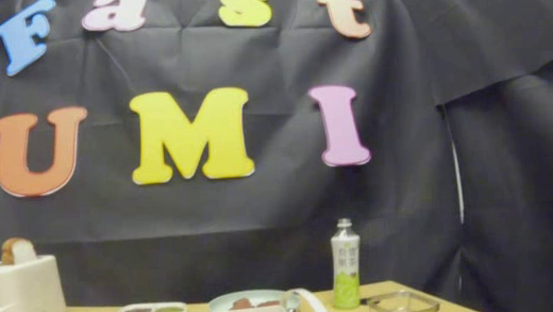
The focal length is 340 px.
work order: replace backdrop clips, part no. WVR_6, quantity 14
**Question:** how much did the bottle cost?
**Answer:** can't tell from the photo

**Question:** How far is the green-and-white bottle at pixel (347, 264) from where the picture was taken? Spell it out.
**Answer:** six hundred eighty-five millimetres

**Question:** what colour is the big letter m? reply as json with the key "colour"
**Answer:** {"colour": "yellow"}

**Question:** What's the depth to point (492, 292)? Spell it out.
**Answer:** eight hundred thirty-five millimetres

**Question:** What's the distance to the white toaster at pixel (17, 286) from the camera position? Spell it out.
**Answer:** four hundred forty-eight millimetres

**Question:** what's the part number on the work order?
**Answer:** WVR_6

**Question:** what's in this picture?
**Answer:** a wooden table with a bottle, a white toaster with bread in it and a few dishes, in front of a black sheet with big colourful letters on it.

